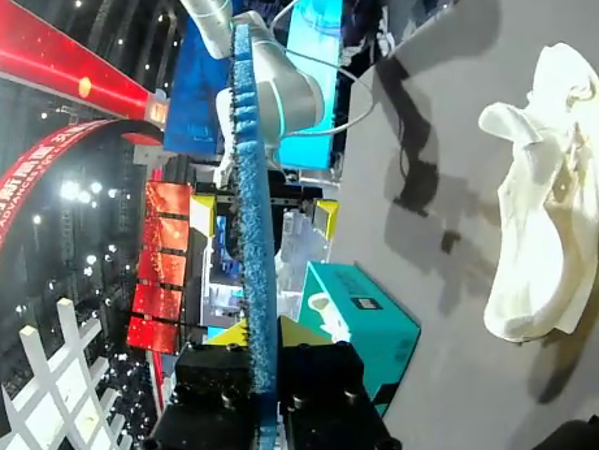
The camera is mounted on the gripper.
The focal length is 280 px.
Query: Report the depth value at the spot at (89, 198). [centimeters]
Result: 465.0 cm
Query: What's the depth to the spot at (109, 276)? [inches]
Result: 221.8 in
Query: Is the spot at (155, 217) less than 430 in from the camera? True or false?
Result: true
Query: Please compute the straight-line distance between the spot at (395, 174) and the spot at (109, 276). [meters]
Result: 7.208 m
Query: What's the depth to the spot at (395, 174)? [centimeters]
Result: 59.6 cm
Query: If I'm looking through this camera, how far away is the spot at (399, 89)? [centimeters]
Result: 57.8 cm
